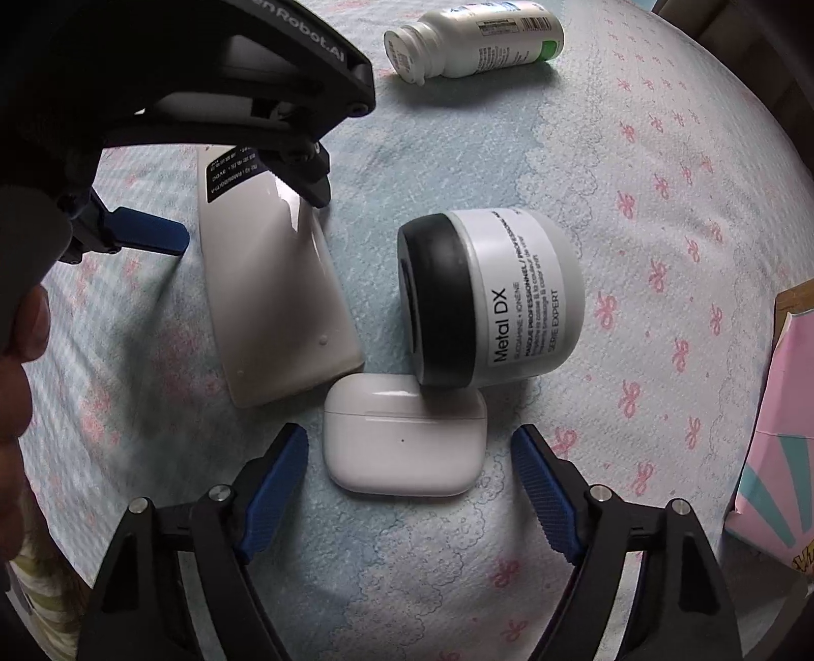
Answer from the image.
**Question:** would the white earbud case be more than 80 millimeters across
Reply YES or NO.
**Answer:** NO

